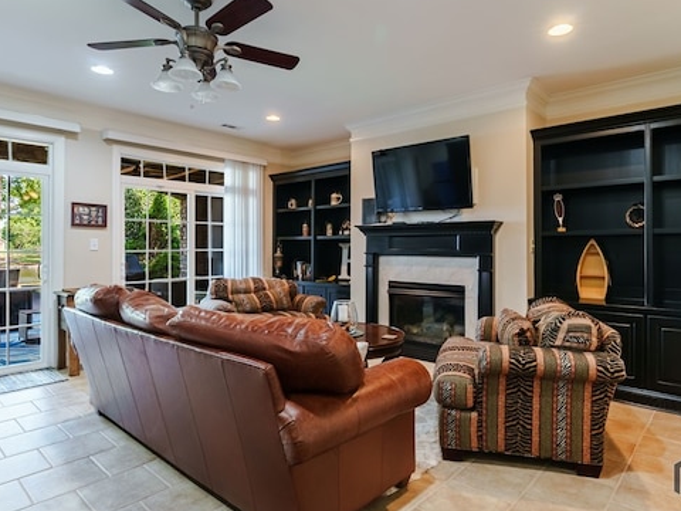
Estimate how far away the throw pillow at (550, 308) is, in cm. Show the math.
Edge pixels: (527, 318), (568, 304)
Real size ≈ 29.5 cm
Size in the image = √((568 - 527)² + (318 - 304)²) = 43 px
Focal length ≈ 440 px
Depth = focal length · real size / size in the image = 440 · 29.5 / 43 = 301.9 cm
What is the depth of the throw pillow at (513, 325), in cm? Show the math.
Edge pixels: (495, 328), (534, 328)
Real size ≈ 22.4 cm
Size in the image = 534 - 495 = 39 px
Depth = focal length · real size / size in the image = 440 · 22.4 / 39 = 252.7 cm
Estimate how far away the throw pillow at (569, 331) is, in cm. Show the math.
Edge pixels: (537, 327), (601, 334)
Real size ≈ 35.5 cm
Size in the image = √((601 - 537)² + (334 - 327)²) = 64 px
Depth = focal length · real size / size in the image = 440 · 35.5 / 64 = 244.1 cm
